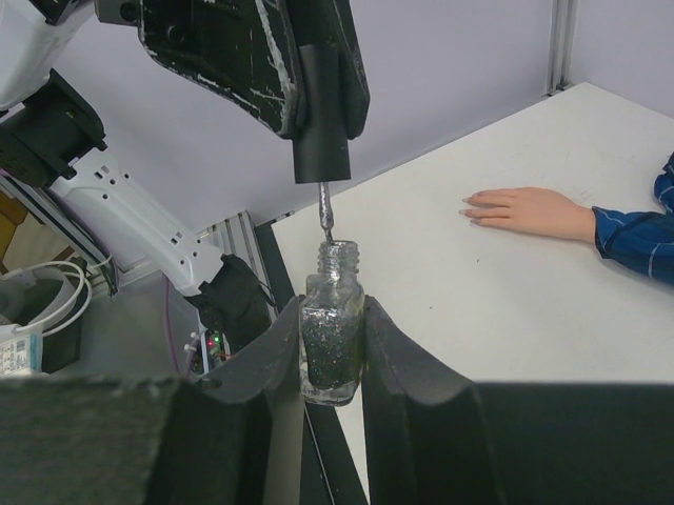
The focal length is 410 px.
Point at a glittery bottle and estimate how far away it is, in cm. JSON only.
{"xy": [331, 309], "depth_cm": 11.0}
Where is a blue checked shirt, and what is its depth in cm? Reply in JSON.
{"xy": [637, 239], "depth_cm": 49.3}
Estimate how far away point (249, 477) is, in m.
0.06
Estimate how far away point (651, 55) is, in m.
0.67
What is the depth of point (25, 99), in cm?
37.6
